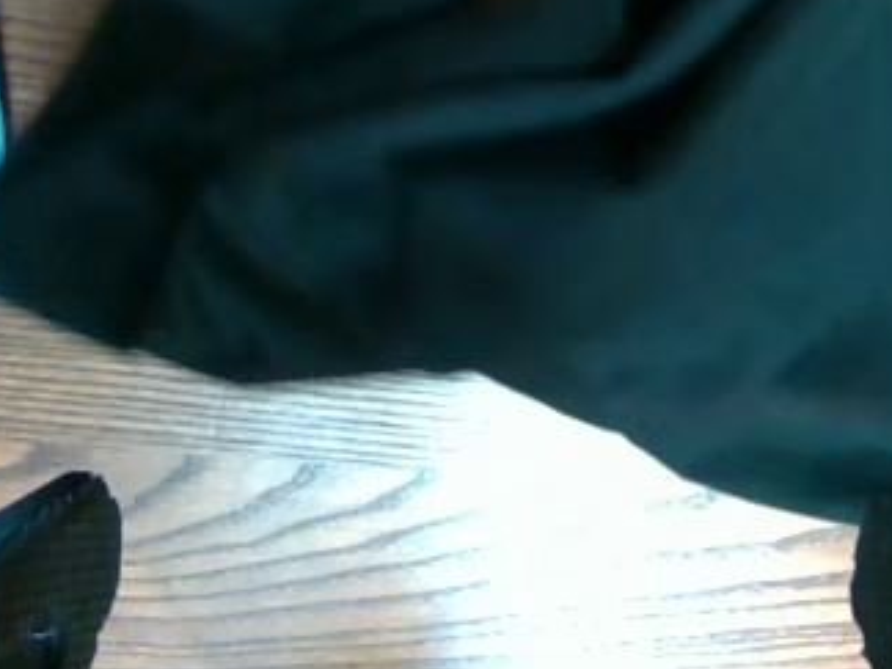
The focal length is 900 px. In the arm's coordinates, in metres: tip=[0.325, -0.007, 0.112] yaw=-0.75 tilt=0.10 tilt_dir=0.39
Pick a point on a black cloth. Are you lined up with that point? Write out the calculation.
Black cloth: pixel (860, 183)
Going straight down, the gripper lands at: (468, 176)
Error right in the image ≈ 0.091 m
Error up in the image ≈ -0.003 m
Image right, in the arm's axes = (cos(yaw), sin(yaw)) = (cos(-0.75), sin(-0.75)) = (0.732, -0.682)
Image up, in the arm's axes = (-sin(yaw), cos(yaw)) = (0.682, 0.732)
Move = error right × image right + error up × image up = 0.091 × (0.732, -0.682) + (-0.003) × (0.682, 0.732) = (0.065, -0.064) m
Target = tip + move = (0.325, -0.007) + (0.065, -0.064) = (0.390, -0.071) m
Distance to move = √(0.065² + (-0.064)²) = 0.091 m
Lined up (within 0.02 m)? 0.091 ≥ 0.02, so no
